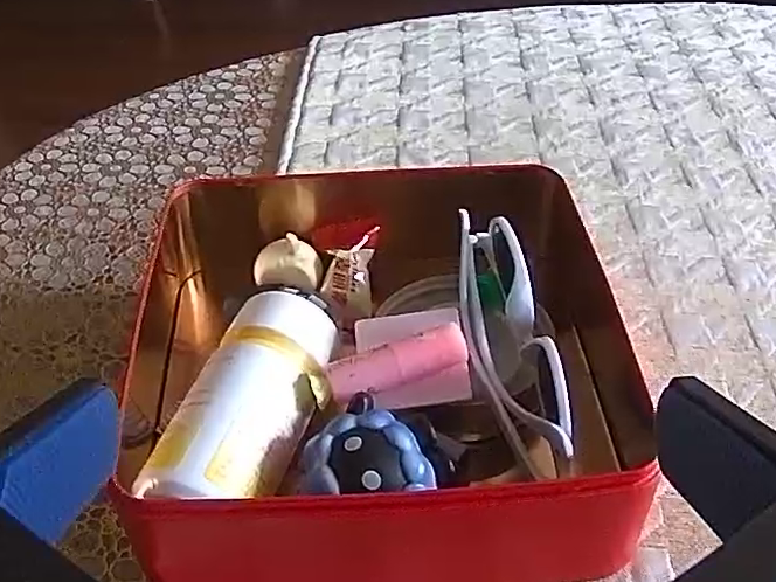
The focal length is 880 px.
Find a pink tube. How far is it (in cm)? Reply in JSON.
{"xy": [388, 367], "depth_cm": 31.4}
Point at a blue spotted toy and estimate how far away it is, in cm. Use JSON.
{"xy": [362, 451], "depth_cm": 27.4}
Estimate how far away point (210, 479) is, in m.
0.272
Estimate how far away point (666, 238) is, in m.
0.454
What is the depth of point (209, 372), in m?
0.312
